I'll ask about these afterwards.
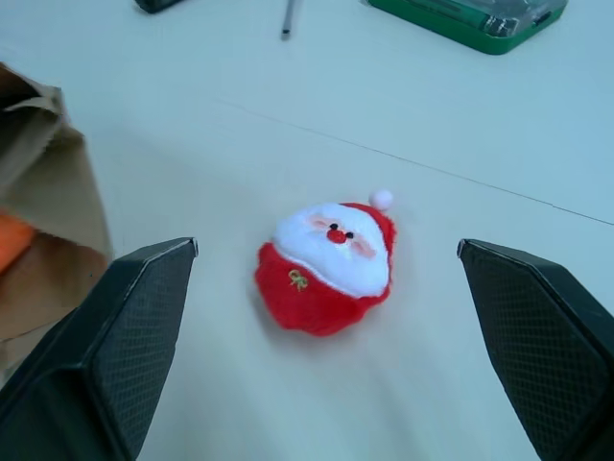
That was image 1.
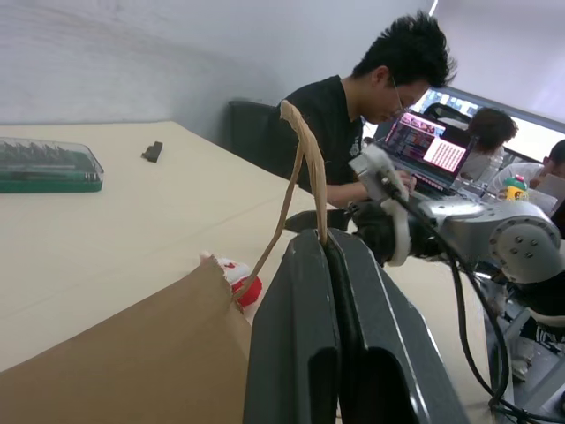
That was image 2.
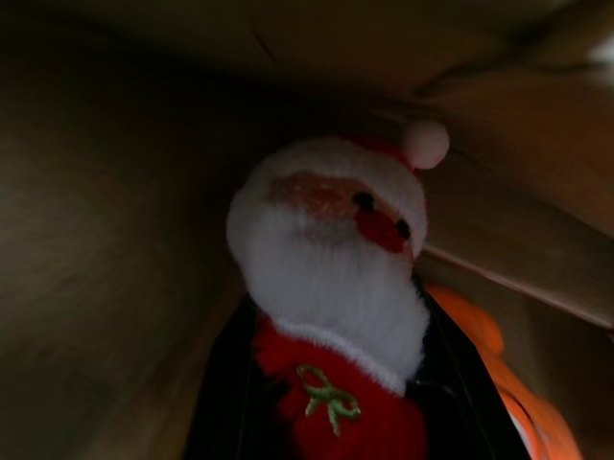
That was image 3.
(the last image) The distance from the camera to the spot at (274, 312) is 7 cm.
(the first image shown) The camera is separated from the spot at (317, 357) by 19 cm.
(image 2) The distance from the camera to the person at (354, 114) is 97 cm.
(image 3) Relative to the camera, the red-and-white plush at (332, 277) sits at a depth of 6 cm.
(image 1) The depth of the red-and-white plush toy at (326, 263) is 18 cm.
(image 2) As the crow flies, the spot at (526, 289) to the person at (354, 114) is 73 cm.
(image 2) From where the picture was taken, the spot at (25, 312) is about 30 cm away.
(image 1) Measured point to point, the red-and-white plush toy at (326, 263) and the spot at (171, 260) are 11 cm apart.
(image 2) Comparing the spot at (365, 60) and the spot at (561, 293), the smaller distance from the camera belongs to the spot at (561, 293).
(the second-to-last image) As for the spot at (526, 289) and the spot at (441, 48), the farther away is the spot at (441, 48).
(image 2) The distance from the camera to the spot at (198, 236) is 50 cm.
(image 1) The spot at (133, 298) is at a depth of 6 cm.
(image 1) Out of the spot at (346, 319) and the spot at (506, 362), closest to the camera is the spot at (506, 362).
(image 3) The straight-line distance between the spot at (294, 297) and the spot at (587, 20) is 7 cm.
